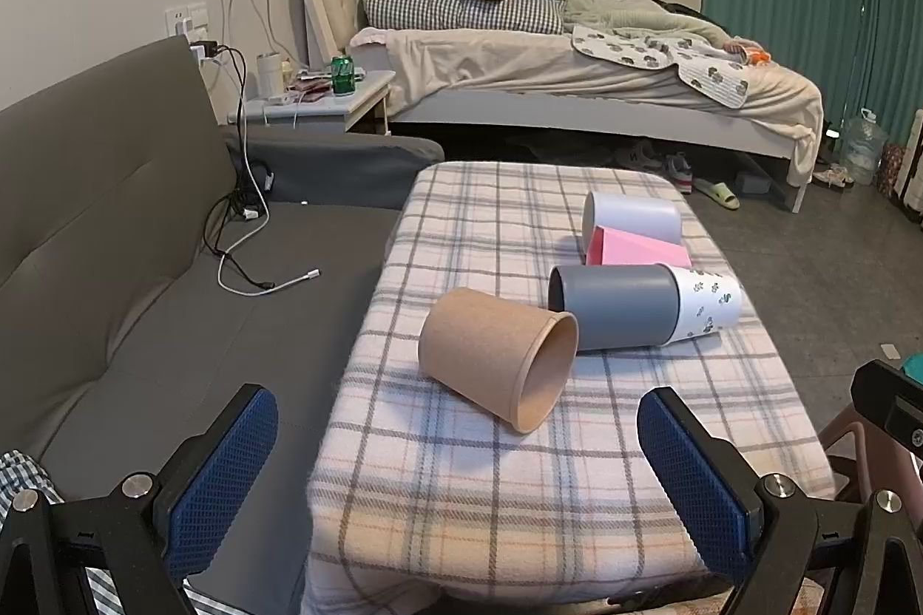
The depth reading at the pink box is 40.3 centimetres.
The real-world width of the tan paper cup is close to 7.5 centimetres.
